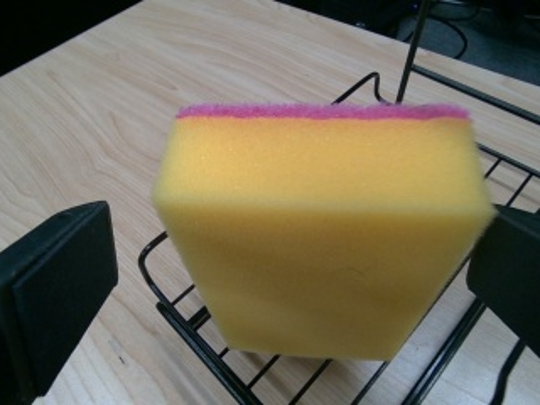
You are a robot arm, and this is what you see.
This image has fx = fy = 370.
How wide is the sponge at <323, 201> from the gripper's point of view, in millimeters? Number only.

66

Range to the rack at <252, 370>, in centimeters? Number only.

18.9

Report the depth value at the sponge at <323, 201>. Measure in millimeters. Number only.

72

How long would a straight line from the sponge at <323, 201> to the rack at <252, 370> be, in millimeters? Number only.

147

